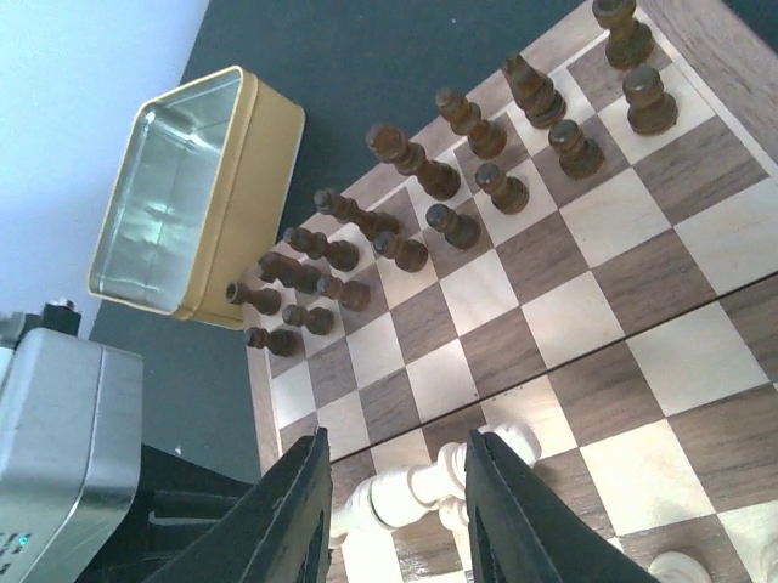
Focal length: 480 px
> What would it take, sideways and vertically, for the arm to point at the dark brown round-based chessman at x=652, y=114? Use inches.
Adjust 3.6 inches to the right and 2.2 inches up.
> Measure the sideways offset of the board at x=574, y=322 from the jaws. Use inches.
Maybe 2.7 inches to the right.
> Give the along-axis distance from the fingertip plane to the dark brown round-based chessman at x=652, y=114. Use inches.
Looks like 4.3 inches.
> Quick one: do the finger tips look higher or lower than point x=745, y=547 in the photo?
In the photo, the finger tips appear higher than point x=745, y=547.
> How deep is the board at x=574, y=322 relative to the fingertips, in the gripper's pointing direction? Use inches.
3.4 inches more.
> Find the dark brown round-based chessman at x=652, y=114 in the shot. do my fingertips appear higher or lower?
In the shot, the fingertips appear lower than the dark brown round-based chessman at x=652, y=114.
